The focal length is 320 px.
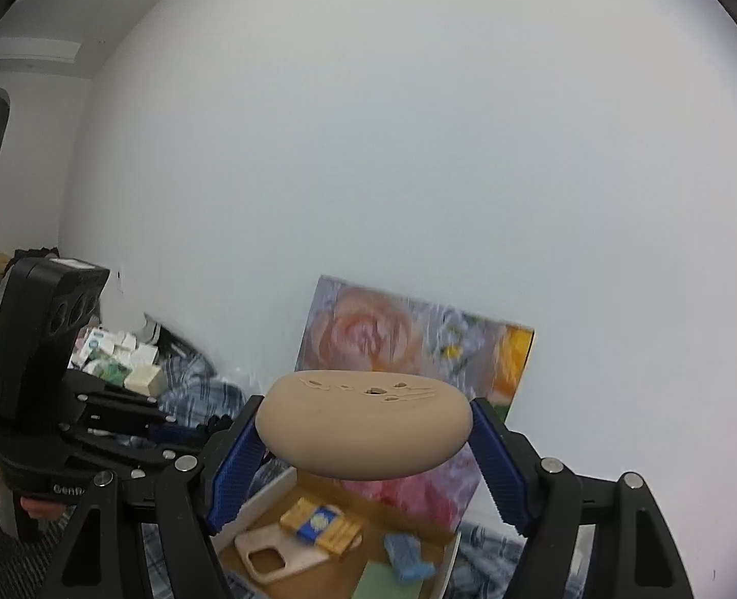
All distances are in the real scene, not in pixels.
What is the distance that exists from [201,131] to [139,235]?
0.371 meters

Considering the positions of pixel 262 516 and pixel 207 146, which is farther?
pixel 207 146

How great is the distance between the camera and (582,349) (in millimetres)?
314

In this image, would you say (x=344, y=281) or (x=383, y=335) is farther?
(x=344, y=281)

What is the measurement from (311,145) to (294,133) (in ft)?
0.166

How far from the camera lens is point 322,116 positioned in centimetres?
44.8

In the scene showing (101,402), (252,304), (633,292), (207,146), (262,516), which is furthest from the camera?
(207,146)

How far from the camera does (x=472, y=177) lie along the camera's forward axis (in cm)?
36.1

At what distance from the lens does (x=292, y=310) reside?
484 mm

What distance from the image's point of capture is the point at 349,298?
0.419 m

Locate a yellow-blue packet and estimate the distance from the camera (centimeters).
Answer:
(323, 525), 28.9 centimeters

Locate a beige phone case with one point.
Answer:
(274, 555)

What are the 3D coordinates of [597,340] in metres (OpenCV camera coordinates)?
(0.278, 0.045, 0.306)

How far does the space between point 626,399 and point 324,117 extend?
603mm

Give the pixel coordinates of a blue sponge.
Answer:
(407, 563)

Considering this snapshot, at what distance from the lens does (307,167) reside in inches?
18.15

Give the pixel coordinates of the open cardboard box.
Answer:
(433, 589)

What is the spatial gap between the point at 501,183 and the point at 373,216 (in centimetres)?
17.6

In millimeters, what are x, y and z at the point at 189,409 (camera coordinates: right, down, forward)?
(-276, 165, 405)

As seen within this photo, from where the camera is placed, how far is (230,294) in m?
0.547

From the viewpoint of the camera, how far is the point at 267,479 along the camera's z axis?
1.203ft
